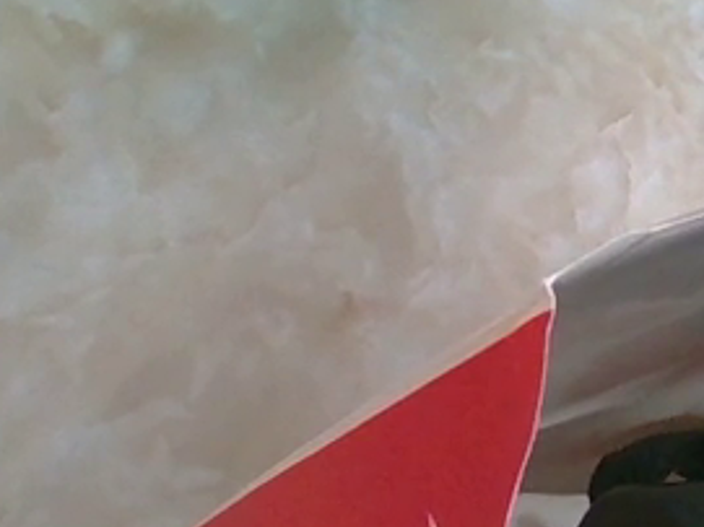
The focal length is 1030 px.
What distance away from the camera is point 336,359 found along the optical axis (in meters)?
0.39

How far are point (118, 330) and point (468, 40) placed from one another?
0.20m

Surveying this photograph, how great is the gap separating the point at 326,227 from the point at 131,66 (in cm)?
9.5

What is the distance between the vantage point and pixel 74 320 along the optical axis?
36.6 centimetres

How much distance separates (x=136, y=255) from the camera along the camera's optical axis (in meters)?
0.38

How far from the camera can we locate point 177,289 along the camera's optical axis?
0.38 metres

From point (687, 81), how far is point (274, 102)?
0.670 feet

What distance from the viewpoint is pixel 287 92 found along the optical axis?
42.6cm

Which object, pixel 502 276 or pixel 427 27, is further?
pixel 427 27

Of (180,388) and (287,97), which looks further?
(287,97)

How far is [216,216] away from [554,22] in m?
0.19

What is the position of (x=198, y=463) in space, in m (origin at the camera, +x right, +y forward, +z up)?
(-0.052, 0.357, -0.069)

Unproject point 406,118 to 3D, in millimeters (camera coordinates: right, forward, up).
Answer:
(24, 437, 60)

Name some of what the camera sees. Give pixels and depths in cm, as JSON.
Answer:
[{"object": "tabletop", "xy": [63, 201], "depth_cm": 38.4}]

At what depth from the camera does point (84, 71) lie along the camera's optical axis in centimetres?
40.6

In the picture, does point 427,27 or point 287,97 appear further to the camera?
point 427,27

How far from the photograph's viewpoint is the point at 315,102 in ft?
1.40

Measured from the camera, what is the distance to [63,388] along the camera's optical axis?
1.169 feet
